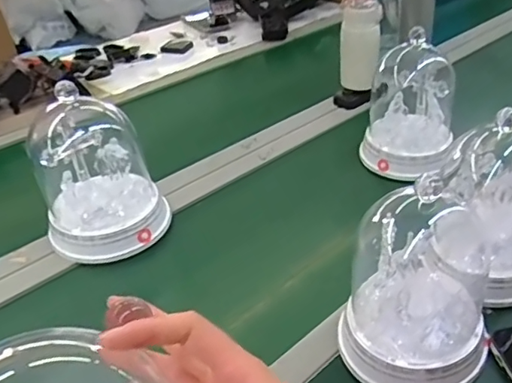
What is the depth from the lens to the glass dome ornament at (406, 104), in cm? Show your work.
Opposite edges: (421, 26), (390, 179)
Real size across the line of sight ≈ 24.0 cm
Size in pixels = √((421 − 390)² + (179 − 26)²) = 156 px
Focal length ≈ 530 px
Distance from the camera = focal length × real size ÷ size in pixels = 530 × 24.0 ÷ 156 = 81.5 cm
